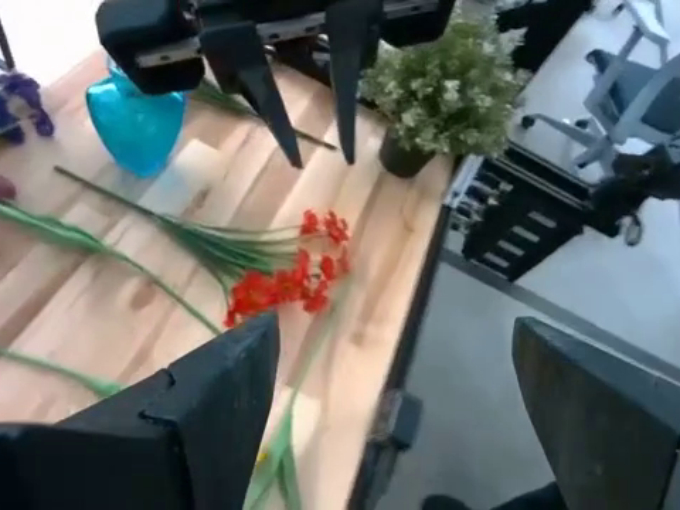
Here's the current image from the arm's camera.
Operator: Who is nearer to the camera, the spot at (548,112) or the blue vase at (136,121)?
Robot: the blue vase at (136,121)
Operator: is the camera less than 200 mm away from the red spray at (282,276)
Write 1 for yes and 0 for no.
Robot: 0
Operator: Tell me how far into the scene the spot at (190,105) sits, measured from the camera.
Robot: about 586 mm
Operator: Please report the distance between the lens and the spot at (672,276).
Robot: about 2054 mm
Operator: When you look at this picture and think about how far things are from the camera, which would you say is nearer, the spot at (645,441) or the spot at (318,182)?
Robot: the spot at (645,441)
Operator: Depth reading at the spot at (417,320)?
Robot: about 523 mm
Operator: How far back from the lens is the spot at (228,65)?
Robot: about 239 mm
